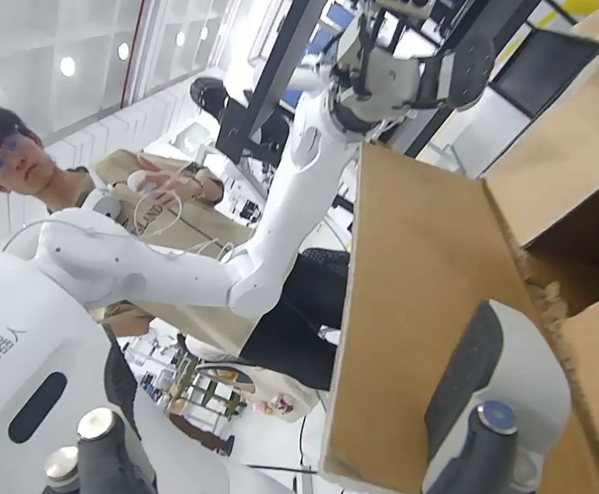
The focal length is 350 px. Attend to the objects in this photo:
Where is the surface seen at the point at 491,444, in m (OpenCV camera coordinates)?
(0.037, 0.038, 0.063)

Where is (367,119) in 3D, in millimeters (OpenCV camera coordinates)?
(71, -131, 388)

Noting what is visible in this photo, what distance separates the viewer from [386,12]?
1.244 ft

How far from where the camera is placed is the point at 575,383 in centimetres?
16.0

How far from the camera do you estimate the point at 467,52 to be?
318 millimetres

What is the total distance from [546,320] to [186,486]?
0.417 metres

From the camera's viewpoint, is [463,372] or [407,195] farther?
[407,195]

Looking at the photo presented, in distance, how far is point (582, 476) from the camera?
0.128 metres

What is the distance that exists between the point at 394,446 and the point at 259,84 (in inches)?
29.42

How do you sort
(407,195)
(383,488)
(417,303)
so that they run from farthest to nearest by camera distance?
(407,195) → (417,303) → (383,488)

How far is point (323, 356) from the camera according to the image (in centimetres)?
98.8

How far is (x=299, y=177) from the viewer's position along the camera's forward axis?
0.522 m

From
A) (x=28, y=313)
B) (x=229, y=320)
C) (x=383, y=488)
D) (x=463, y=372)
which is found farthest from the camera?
(x=229, y=320)

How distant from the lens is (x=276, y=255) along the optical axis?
0.600 metres

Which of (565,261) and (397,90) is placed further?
(397,90)

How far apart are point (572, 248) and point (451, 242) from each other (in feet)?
0.322

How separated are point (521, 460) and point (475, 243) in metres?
0.180

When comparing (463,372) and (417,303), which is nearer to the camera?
(463,372)

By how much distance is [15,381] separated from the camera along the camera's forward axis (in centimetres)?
28.2

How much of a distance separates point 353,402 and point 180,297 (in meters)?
0.523

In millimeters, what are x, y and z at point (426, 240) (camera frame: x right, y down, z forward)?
(76, -1, 212)

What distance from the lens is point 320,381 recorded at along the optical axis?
997 millimetres

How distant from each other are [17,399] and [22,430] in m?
0.026
